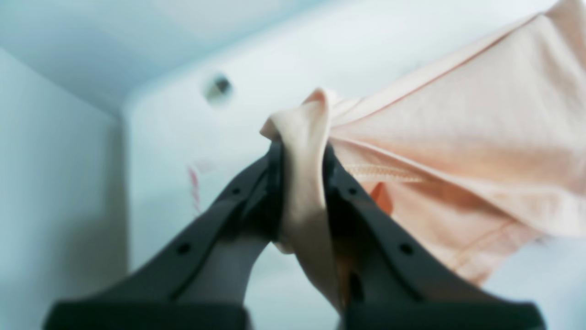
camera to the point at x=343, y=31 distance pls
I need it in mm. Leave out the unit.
470
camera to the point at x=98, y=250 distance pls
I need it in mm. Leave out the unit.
571
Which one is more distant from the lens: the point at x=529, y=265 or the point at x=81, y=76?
point at x=81, y=76
